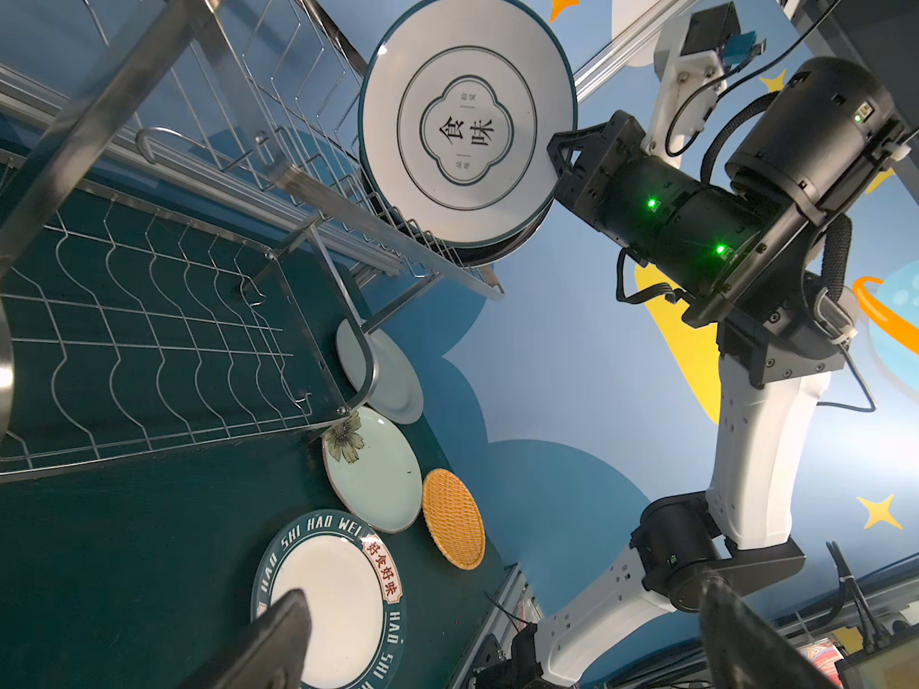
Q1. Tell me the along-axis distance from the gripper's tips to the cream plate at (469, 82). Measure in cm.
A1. 35.2 cm

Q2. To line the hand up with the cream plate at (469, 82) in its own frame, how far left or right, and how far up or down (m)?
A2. 0.032 m to the left, then 0.151 m up

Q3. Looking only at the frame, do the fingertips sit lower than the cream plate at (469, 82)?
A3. yes

